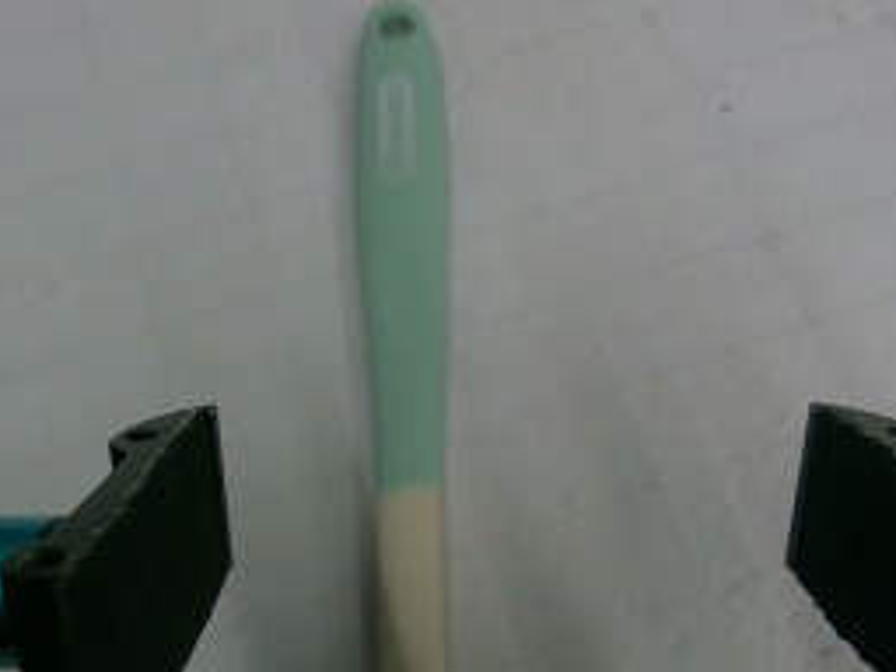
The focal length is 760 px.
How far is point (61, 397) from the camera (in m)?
0.144
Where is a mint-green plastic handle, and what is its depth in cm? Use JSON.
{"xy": [400, 169], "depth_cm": 15.6}
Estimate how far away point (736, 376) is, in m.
0.141
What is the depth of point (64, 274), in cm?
15.1
